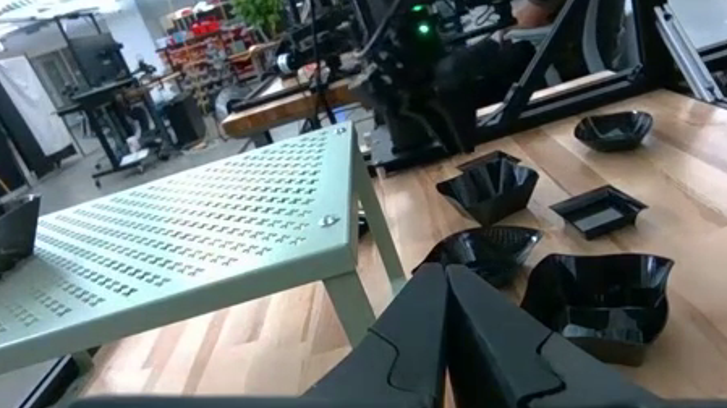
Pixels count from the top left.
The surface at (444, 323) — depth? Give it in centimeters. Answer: 7.8 cm
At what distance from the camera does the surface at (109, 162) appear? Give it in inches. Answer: 168.8 in
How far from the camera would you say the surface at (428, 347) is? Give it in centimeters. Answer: 6.9 cm
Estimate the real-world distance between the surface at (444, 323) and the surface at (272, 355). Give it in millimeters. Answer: 417 mm
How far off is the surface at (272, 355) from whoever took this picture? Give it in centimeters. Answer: 46.9 cm
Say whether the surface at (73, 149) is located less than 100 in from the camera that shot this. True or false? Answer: false
